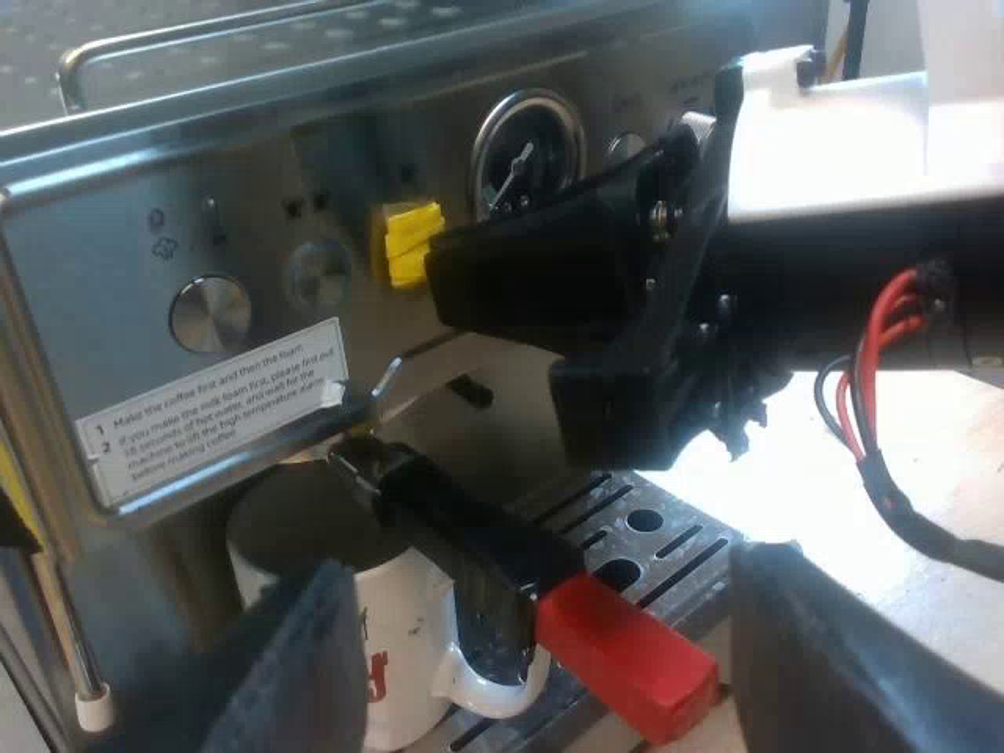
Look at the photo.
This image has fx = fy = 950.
Operator: If the thin steam wand gets towed away from the middle of the image, which side goes first, left or right?
Robot: Left
Operator: Dragging a cursor across the photo from the left edge to the right edge, which would it pass first, the thin steam wand or the white mug?
Robot: The thin steam wand
Operator: Starting a slow upward pan at the bottom of the picture, which would a viewer see before the other: the yellow button at 403,243 or the white mug?
Robot: The white mug
Operator: If the picture were flipped upside down, would the yellow button at 403,243 be below the thin steam wand?
Robot: Yes
